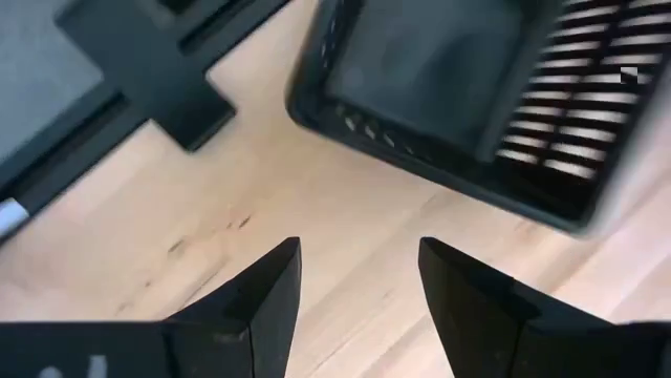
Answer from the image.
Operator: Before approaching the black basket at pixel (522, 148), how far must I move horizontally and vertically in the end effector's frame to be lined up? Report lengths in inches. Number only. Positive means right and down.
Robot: 2.9, -0.8
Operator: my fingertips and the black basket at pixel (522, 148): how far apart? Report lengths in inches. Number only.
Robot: 3.6
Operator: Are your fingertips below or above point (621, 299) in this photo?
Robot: above
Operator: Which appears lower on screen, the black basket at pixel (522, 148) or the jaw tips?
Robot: the jaw tips
